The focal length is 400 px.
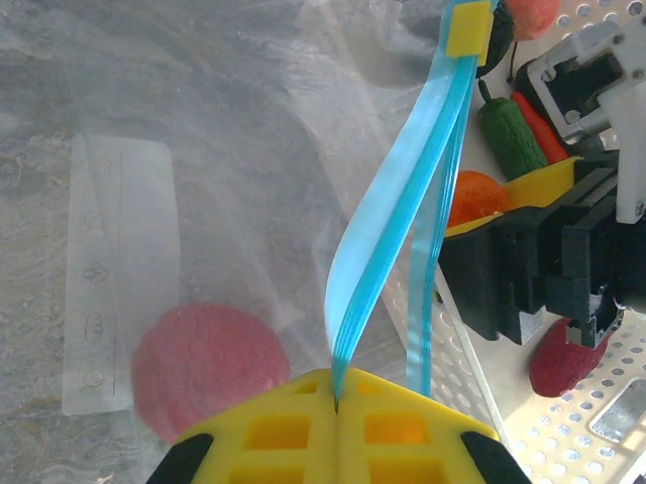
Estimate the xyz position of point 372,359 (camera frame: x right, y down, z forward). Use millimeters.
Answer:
(30, 78, 264)

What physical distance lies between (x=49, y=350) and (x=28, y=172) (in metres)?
0.086

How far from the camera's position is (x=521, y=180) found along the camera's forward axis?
0.818ft

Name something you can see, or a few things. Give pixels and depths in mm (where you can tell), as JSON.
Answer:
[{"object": "thin light-blue zipper strip", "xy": [399, 217]}, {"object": "crinkly transparent zip-top bag", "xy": [202, 122]}, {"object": "red toy tomato", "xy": [207, 363], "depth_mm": 220}]

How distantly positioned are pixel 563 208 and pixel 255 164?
159mm

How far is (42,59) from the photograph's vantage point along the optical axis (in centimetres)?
18.7

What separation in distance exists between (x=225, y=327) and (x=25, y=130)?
0.451 ft

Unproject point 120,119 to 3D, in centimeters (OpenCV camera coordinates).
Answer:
(-10.6, -6.3, 20.1)

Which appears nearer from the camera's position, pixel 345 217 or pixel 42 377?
pixel 42 377

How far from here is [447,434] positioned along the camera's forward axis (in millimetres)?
62

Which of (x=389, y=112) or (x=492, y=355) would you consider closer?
(x=389, y=112)

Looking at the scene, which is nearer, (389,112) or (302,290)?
(302,290)

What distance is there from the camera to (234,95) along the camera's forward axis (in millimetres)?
225

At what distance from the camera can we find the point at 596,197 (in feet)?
0.552

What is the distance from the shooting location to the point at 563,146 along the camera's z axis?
30.6 cm

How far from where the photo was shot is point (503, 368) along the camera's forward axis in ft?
1.024

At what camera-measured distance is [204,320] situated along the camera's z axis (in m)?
0.219

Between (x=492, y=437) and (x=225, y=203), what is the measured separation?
0.623 ft
